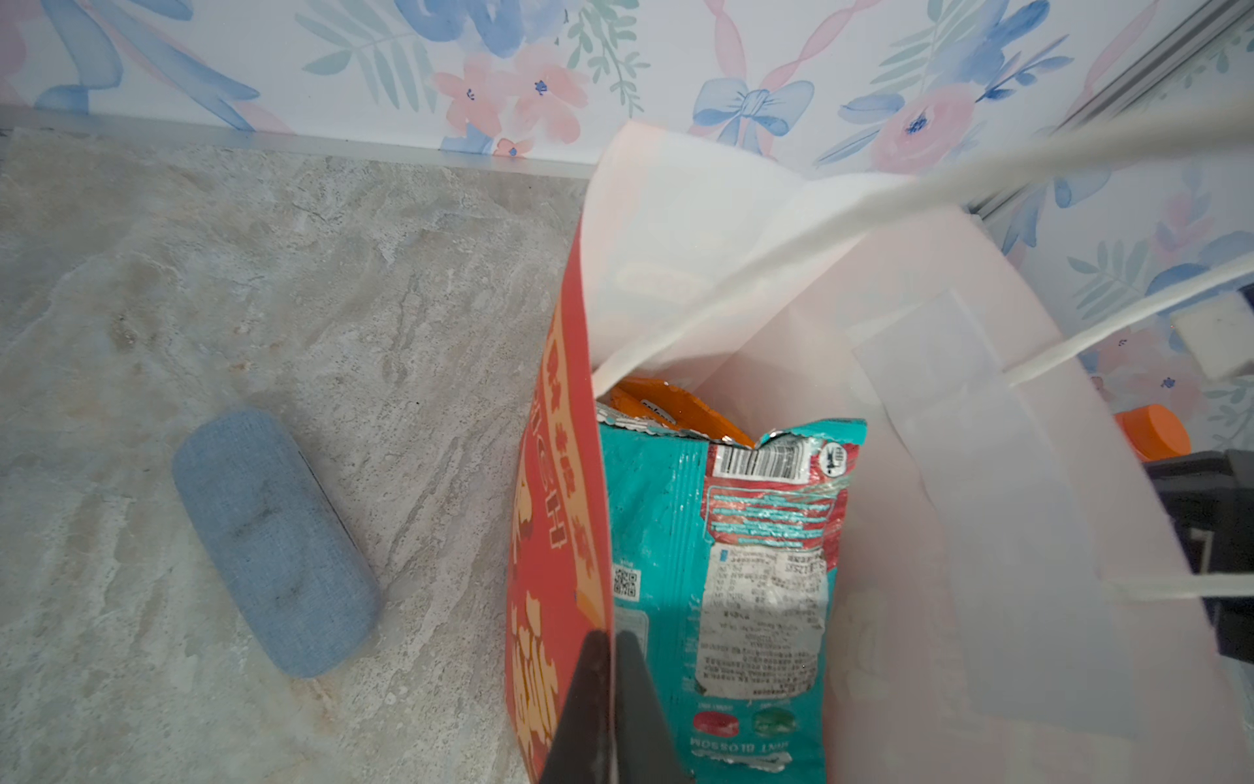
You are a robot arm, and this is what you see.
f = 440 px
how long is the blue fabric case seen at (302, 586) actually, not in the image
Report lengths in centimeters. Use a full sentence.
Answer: The real-world length of the blue fabric case seen at (302, 586) comes to approximately 15.7 cm.
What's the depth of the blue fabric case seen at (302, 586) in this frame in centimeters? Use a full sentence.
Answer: The camera sees the blue fabric case seen at (302, 586) at a depth of 24.7 cm.
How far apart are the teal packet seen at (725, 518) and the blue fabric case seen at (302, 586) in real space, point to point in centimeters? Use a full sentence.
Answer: In the real scene, the teal packet seen at (725, 518) and the blue fabric case seen at (302, 586) are separated by 24.0 cm, point to point.
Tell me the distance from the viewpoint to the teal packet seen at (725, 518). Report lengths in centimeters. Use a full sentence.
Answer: Measured from the camera, the teal packet seen at (725, 518) is 16.2 cm away.
